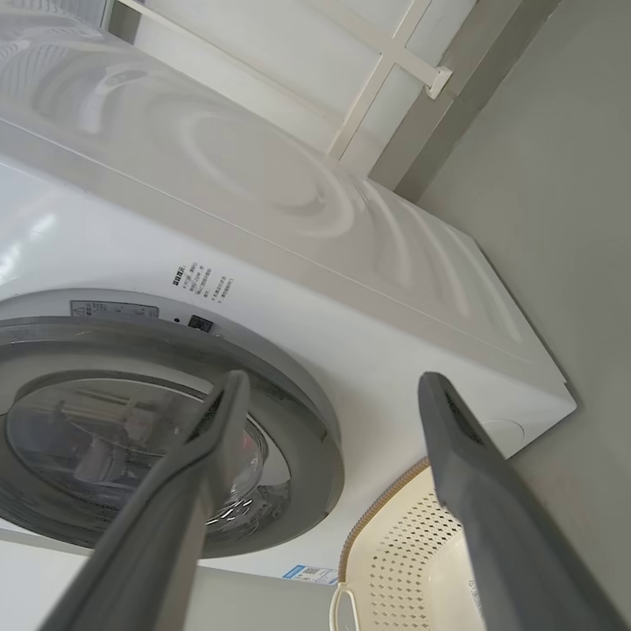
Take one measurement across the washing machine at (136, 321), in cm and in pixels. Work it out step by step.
Actual size ≈ 63.8 cm
Opposite edges: (78, 545), (199, 84)
Size in pixels = sqrt((199 - 78)^2 + (545 - 84)^2) = 477 px
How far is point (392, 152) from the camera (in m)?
1.070
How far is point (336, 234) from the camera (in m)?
0.476
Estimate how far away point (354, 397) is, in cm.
45.6
